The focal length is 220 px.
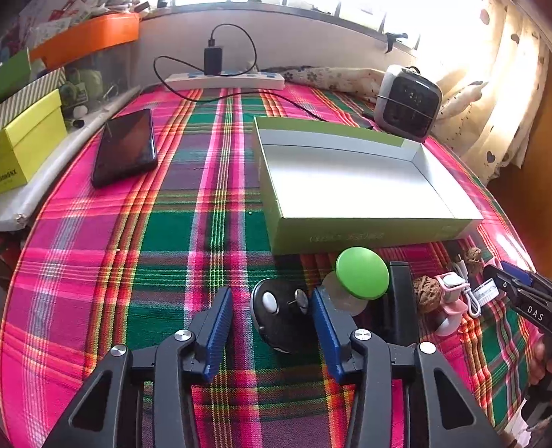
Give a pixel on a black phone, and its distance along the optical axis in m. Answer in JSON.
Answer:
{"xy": [124, 146], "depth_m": 0.198}

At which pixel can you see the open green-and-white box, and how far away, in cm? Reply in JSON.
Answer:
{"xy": [352, 181], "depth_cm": 21.7}

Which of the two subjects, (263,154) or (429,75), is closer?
(263,154)

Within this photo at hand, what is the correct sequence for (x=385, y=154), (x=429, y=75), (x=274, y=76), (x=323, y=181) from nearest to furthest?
(x=323, y=181)
(x=385, y=154)
(x=274, y=76)
(x=429, y=75)

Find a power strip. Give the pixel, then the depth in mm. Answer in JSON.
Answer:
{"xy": [224, 81], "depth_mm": 386}

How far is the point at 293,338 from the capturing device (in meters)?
0.101

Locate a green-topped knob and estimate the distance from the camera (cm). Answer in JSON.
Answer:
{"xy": [362, 273], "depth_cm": 11.2}

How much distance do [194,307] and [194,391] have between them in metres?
0.050

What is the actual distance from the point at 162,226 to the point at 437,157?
1.533 ft

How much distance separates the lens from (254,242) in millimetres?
153

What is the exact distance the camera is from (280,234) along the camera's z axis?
128 mm

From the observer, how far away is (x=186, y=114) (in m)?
0.284

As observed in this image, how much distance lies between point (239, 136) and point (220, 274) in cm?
17.7

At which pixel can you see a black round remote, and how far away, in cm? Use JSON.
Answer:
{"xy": [281, 313], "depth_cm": 10.5}

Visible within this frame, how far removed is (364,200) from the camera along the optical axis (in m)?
0.201

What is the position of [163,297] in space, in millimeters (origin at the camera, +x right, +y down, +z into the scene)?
(-68, 44, 117)

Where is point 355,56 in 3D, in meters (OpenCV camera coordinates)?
(0.219, -0.465, 0.462)

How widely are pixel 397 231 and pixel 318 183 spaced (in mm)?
87

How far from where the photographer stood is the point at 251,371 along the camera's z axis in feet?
0.324

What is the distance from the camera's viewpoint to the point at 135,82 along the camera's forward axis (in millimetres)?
422

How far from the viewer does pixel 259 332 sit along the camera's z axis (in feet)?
0.323

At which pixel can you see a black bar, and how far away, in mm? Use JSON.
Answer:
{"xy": [401, 301], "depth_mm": 109}
